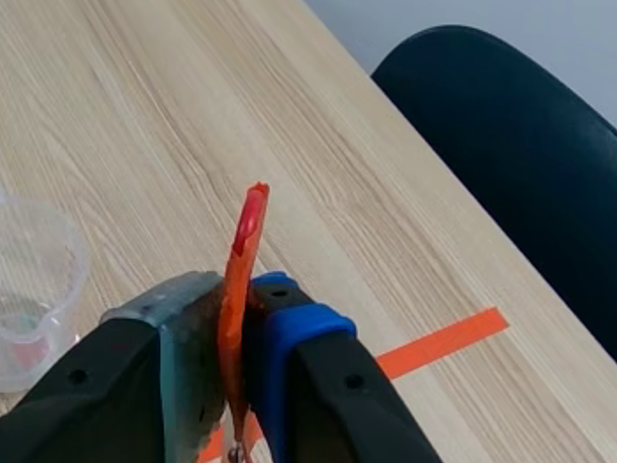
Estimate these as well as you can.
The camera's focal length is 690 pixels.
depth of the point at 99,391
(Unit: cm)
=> ~8.3 centimetres
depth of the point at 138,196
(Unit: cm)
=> ~52.5 centimetres
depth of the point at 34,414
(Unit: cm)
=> ~7.7 centimetres
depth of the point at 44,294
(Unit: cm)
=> ~44.9 centimetres
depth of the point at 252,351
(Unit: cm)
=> ~11.7 centimetres
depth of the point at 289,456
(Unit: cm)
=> ~10.5 centimetres
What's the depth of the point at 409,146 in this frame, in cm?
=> ~63.9 centimetres
